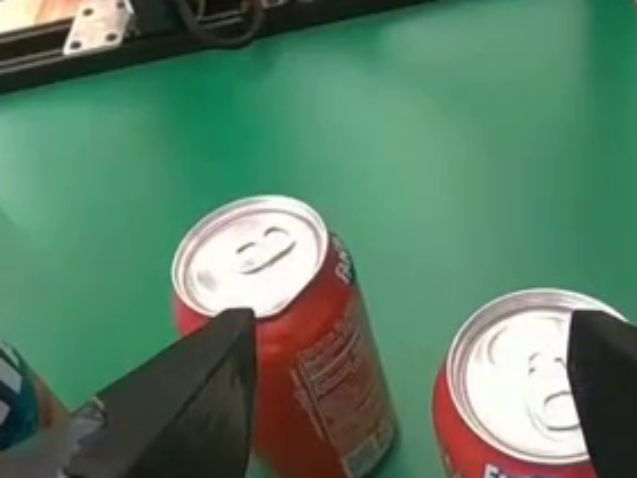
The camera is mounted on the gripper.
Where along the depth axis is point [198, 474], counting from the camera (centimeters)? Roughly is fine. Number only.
8

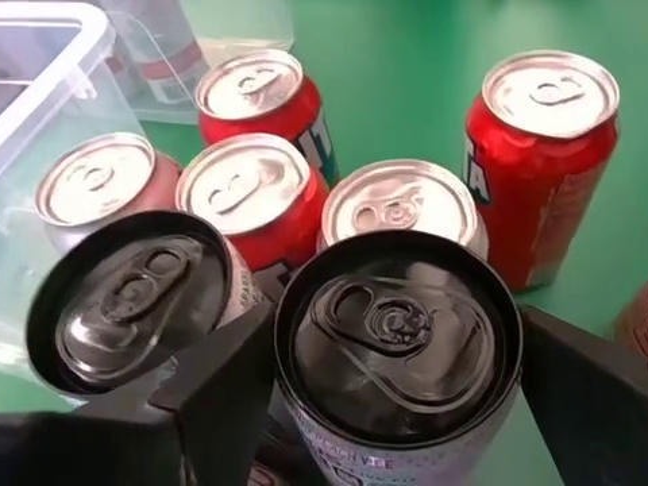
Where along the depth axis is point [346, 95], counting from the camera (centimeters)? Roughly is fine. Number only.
36

